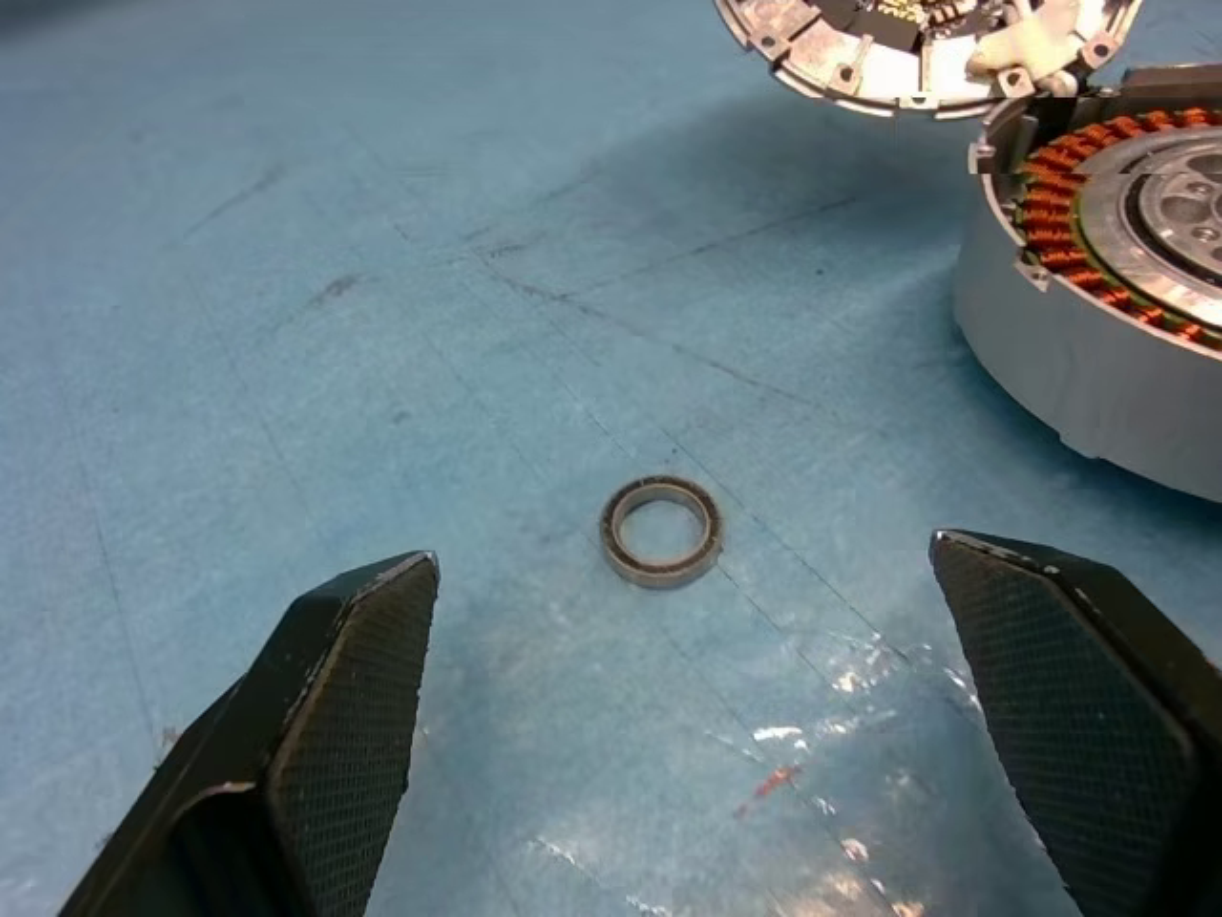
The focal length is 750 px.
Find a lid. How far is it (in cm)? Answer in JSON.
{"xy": [944, 58], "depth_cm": 14.5}
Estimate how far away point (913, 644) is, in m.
0.111
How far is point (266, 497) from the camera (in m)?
0.140
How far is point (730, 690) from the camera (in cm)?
11.0
